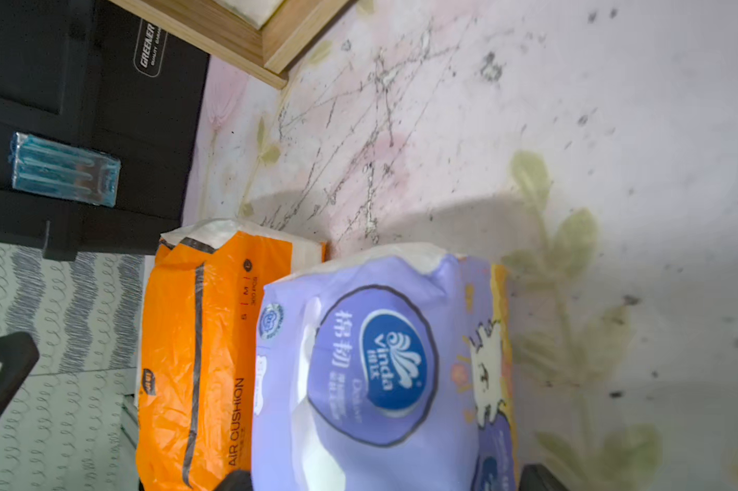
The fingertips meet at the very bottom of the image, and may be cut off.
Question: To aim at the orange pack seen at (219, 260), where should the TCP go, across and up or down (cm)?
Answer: Go 8.4 cm left and 2.1 cm up.

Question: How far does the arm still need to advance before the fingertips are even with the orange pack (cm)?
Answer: Looks like 10.0 cm.

